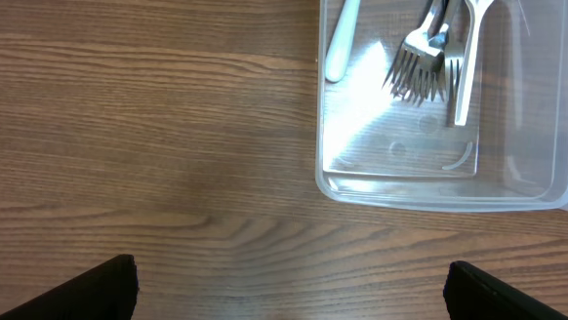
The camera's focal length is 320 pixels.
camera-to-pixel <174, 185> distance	314 mm
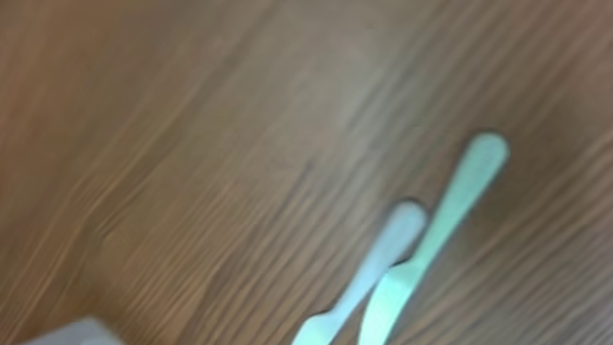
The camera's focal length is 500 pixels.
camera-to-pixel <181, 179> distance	353 mm
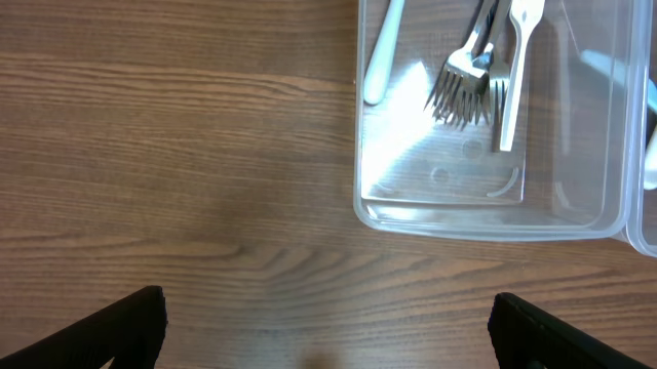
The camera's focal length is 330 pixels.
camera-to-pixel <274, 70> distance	308 mm
